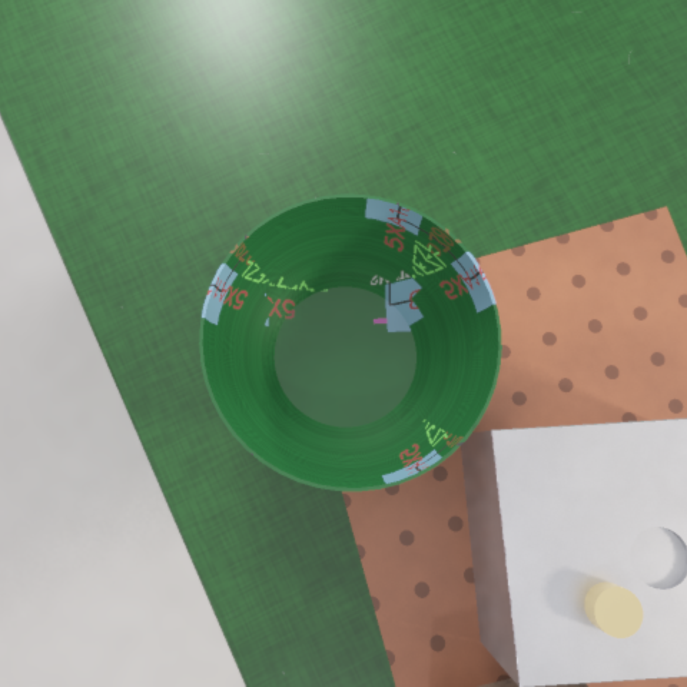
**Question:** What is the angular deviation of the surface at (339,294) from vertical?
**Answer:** ~88 degrees

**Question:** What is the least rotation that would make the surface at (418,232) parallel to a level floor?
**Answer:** ~75 degrees

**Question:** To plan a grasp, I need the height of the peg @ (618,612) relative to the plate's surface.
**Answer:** ~11 millimetres

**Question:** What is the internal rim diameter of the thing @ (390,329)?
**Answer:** ~161 millimetres

